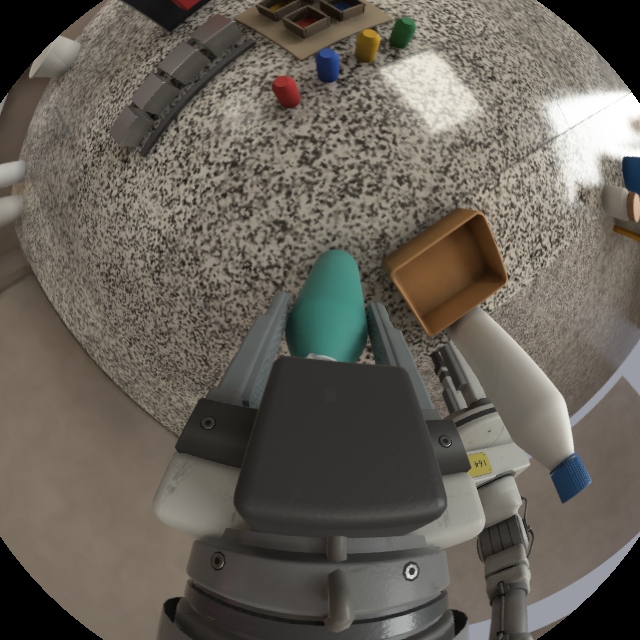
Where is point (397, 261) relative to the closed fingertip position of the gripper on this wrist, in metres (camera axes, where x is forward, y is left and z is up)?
(0.080, -0.081, 0.057)

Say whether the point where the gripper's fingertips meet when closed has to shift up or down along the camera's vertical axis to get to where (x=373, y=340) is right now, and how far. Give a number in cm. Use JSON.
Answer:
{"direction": "down", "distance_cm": 2.2}

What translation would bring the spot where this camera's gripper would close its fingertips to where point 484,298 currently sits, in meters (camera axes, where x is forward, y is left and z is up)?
(0.081, -0.207, 0.019)

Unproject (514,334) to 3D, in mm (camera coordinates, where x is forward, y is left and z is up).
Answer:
(1212, -1341, -100)

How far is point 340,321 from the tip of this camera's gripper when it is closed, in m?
0.039

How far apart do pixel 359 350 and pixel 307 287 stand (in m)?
0.063

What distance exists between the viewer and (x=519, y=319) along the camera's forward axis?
45.48 inches

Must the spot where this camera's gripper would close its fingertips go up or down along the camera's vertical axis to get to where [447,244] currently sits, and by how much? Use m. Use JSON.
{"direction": "up", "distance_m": 0.092}

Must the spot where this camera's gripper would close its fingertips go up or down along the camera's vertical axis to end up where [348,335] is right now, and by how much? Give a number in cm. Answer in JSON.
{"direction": "down", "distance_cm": 1.8}

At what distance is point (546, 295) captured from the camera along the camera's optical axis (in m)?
1.053

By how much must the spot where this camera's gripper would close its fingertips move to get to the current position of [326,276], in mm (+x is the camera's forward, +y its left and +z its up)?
(8, 2, 24)

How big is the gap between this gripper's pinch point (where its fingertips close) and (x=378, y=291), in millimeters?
164

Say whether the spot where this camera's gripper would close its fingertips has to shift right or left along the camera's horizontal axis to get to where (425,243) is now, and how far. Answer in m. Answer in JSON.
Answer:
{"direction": "right", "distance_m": 0.111}

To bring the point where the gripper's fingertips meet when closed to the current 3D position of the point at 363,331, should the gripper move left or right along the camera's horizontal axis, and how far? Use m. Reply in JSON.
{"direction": "right", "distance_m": 0.020}

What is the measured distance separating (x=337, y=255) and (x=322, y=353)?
151 mm

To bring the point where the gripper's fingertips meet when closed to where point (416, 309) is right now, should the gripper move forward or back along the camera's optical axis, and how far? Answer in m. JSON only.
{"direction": "forward", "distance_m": 0.148}

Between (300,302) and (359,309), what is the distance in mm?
38

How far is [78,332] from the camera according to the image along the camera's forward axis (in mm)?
393

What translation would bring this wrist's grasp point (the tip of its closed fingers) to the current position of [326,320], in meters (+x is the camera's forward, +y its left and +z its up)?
(-0.039, 0.003, -0.009)

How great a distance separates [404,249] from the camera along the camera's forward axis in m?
0.260
